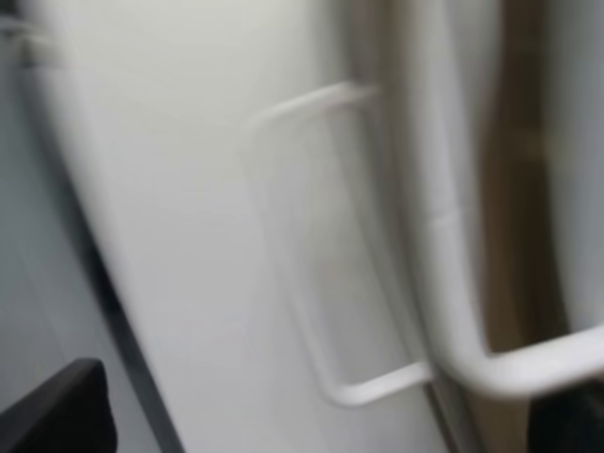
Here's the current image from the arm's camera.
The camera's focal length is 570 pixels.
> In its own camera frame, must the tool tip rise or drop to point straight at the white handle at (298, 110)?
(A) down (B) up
B
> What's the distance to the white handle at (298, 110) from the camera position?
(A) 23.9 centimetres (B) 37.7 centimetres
A
